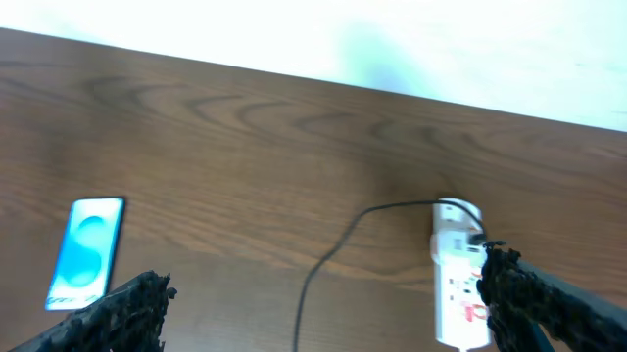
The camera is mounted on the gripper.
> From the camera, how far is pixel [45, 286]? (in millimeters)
435 mm
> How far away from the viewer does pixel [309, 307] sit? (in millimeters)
441 mm
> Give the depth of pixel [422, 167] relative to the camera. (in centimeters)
54.2 cm
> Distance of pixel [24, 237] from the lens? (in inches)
18.1 in
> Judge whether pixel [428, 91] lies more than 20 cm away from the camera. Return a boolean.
True
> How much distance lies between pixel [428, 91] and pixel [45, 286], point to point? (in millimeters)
677 mm
